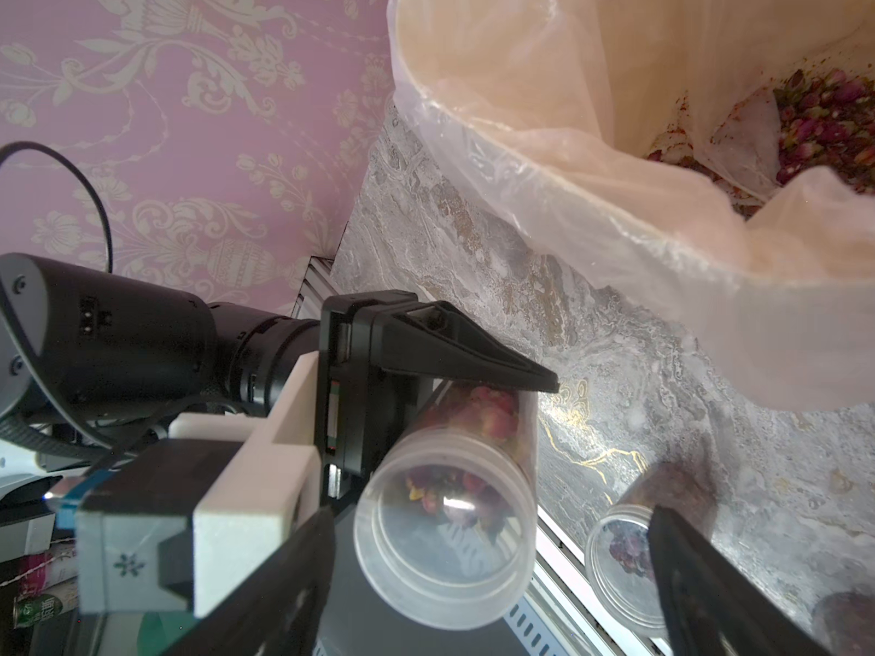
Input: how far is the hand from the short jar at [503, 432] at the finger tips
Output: 3.4 cm.
